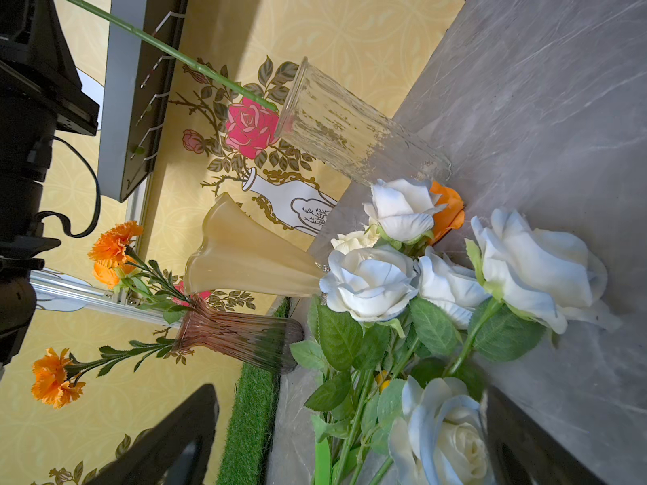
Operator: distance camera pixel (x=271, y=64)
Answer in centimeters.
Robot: About 51.5 centimeters.
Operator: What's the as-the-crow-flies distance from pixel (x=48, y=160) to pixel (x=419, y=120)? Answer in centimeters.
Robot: About 44.5 centimeters.
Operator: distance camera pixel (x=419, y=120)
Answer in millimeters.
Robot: About 434 millimeters.
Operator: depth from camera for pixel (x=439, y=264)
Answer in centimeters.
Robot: About 21.2 centimeters.
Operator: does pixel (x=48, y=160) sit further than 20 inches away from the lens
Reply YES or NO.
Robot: NO.
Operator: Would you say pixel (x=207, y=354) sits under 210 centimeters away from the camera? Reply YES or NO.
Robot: YES.
